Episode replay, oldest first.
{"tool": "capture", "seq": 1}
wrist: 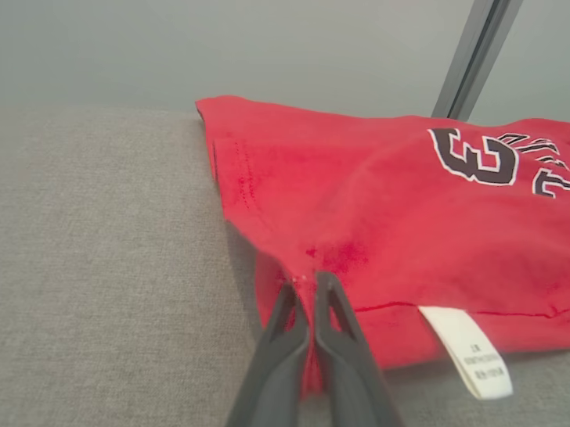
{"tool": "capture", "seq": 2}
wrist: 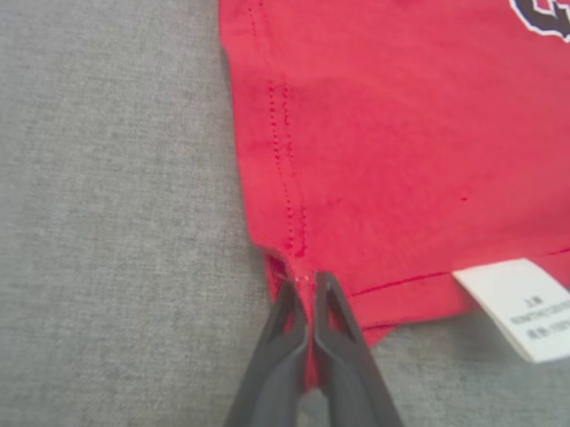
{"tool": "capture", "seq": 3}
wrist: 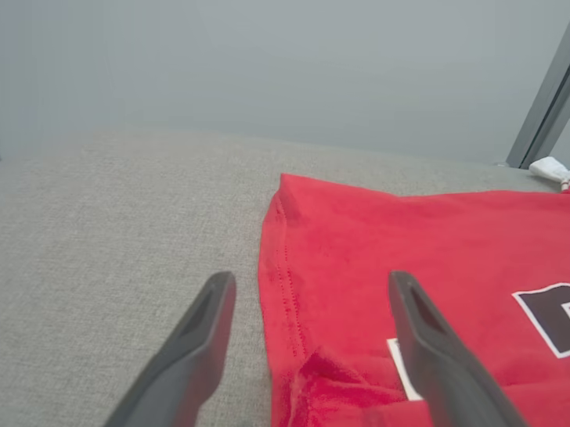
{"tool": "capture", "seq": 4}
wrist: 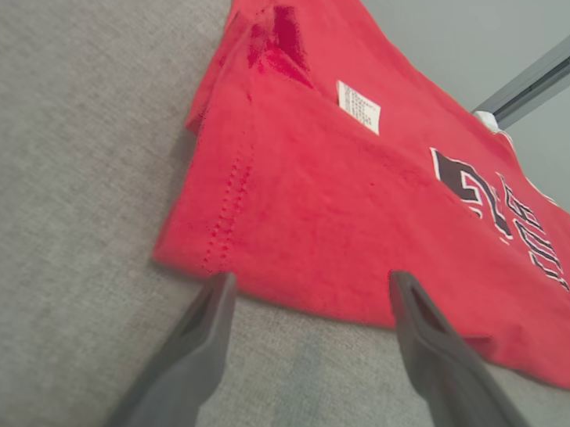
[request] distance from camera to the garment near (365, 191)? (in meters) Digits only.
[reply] 0.154
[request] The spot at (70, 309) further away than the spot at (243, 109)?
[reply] no
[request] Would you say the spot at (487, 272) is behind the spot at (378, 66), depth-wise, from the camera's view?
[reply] no
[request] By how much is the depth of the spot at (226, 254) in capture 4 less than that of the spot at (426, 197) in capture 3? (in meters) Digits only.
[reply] 0.159
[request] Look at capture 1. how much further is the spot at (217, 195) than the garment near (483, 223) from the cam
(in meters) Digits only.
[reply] 0.056
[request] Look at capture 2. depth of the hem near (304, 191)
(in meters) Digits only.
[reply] 0.124
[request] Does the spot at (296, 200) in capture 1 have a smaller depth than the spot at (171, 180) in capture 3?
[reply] yes
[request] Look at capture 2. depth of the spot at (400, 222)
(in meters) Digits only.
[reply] 0.122
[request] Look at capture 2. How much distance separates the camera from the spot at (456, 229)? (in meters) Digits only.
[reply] 0.120
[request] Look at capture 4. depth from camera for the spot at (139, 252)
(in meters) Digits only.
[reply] 0.111
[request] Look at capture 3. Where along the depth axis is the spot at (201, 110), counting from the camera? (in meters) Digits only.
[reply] 0.669
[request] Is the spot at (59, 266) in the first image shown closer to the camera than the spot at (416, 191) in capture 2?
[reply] no
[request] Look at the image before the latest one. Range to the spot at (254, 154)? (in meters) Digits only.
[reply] 0.355
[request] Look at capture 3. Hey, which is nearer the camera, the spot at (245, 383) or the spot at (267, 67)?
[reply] spot at (245, 383)
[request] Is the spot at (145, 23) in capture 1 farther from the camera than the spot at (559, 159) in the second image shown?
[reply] yes
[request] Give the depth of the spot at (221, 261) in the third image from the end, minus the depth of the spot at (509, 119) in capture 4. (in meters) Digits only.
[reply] -0.555
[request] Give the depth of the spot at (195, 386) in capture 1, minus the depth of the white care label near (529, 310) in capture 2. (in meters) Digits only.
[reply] 0.066
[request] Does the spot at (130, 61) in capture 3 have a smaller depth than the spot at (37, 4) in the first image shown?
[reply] no
